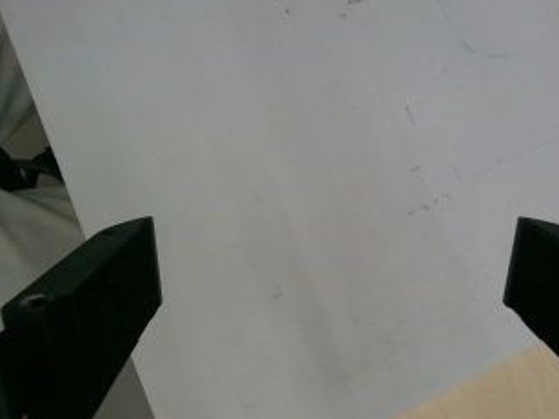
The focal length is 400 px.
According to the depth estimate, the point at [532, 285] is 3.4 inches from the camera.
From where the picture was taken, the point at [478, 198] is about 10.8 inches away.
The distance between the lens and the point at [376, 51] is 11.3 inches.
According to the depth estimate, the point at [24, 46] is 11.0 inches from the camera.
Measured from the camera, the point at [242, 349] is 10.0 inches away.
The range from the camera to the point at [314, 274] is 10.3 inches.
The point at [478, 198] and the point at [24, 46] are 13.2 inches apart.
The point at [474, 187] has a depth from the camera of 10.9 inches.
